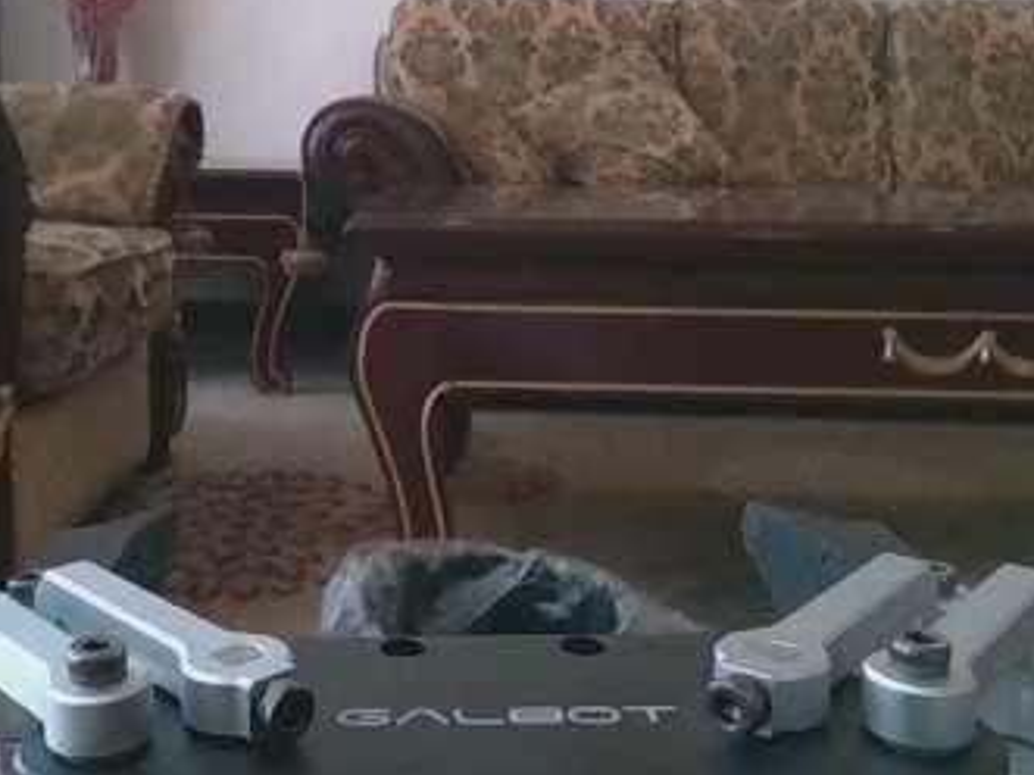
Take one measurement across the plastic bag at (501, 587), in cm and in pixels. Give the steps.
Physical size ≈ 23.3 cm
Opposite edges: (326, 590), (625, 586)
Size in pixels = √((625 − 326)² + (590 − 586)²) = 299 px
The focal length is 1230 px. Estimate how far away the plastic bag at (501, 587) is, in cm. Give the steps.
Distance = focal length × physical size ÷ size in pixels = 1230 × 23.3 ÷ 299 = 95.8 cm
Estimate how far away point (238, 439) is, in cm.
235.6
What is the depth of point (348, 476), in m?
2.10
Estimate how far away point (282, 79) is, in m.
3.46
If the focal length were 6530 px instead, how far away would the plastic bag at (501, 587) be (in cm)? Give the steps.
Distance = focal length × physical size ÷ size in pixels = 6530 × 23.3 ÷ 299 = 508.9 cm
